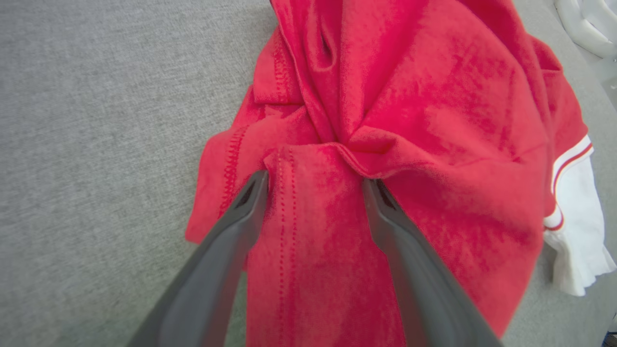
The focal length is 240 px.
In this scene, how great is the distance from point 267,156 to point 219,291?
59 mm

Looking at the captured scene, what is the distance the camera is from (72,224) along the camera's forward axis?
0.091 m

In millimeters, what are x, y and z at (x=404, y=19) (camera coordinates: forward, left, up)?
(109, -45, 70)

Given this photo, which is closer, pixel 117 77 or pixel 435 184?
pixel 435 184

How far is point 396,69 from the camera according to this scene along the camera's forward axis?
105 mm

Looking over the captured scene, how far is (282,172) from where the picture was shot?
10.0cm

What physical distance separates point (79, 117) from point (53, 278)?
0.224 ft

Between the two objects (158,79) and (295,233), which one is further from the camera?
(158,79)

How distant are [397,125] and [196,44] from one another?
0.391ft

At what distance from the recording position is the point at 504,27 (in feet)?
0.355

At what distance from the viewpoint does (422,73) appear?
0.104 m

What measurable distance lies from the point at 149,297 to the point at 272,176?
0.069 meters

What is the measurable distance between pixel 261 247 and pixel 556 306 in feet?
0.762

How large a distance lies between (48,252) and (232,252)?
8.1cm

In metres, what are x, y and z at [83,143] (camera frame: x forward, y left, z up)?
(0.100, 0.099, 0.011)

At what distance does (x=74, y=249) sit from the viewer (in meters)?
0.089

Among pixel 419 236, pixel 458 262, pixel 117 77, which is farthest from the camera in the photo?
pixel 117 77

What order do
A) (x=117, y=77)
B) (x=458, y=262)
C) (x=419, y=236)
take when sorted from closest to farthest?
(x=419, y=236)
(x=458, y=262)
(x=117, y=77)

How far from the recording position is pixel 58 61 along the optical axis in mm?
108

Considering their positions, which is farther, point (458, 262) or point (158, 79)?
point (158, 79)

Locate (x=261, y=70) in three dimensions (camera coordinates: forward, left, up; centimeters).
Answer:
(12.3, 2.5, 5.1)

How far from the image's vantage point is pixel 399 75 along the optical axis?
104 mm

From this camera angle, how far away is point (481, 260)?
90mm
